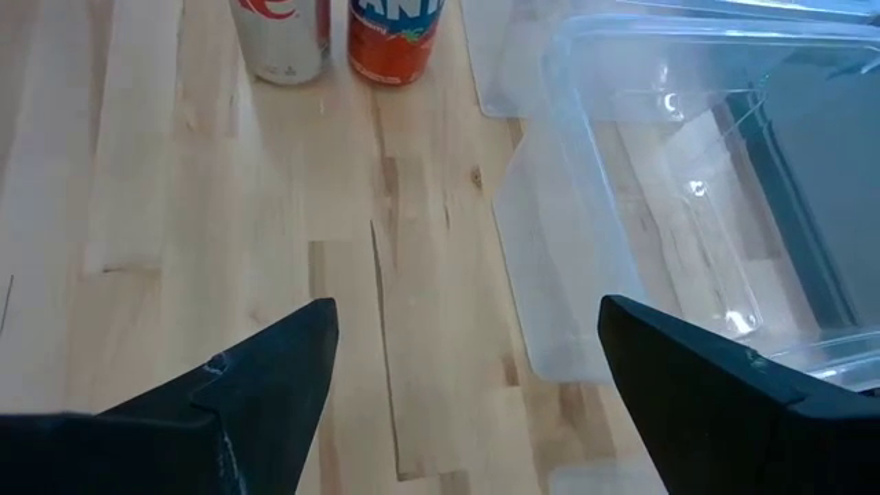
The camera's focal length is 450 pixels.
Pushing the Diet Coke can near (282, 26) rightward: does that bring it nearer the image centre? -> yes
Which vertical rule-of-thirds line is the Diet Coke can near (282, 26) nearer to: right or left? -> left
